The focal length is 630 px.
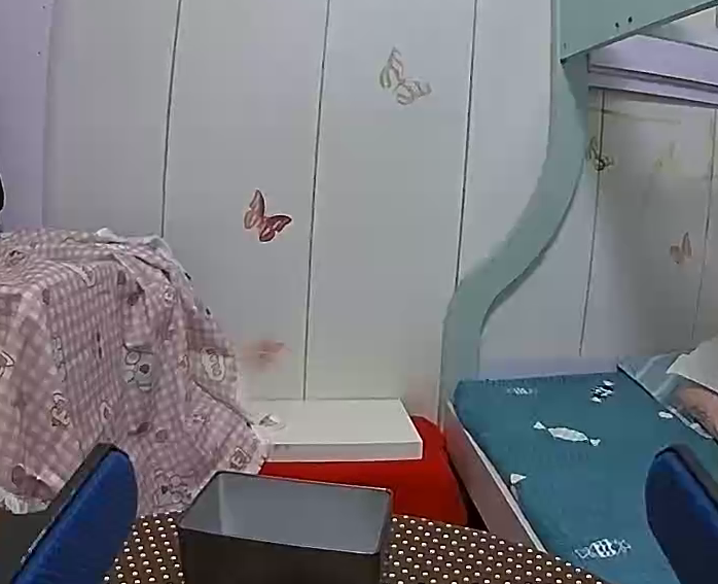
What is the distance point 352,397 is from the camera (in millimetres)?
1760

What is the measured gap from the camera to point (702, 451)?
1276 mm

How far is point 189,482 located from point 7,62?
3.819ft

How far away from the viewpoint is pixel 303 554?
39.7 cm

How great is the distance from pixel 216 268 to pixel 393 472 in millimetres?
698

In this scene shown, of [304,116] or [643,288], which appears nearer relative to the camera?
[304,116]

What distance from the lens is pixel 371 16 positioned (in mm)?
1577

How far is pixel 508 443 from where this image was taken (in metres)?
1.37

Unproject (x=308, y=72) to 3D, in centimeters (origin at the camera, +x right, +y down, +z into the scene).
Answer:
(-13.7, -57.0, 159.0)

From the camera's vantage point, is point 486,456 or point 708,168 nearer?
point 486,456

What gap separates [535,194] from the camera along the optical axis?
5.539 ft

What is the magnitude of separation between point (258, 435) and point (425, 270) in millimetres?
627

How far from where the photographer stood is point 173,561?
1.550 ft

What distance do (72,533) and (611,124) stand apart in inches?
72.46

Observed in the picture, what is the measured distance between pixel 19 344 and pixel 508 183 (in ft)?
4.26

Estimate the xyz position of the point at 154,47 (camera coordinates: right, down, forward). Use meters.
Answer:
(-0.546, -0.638, 1.533)

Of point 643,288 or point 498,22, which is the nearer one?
point 498,22

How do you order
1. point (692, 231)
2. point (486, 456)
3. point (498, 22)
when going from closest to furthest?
point (486, 456)
point (498, 22)
point (692, 231)

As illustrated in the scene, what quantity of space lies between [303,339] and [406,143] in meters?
0.59

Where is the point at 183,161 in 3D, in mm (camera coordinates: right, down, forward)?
(-462, -339, 1599)

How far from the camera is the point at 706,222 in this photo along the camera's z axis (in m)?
1.76

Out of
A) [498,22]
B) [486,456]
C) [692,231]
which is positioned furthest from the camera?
[692,231]

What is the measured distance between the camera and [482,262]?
172.2 cm
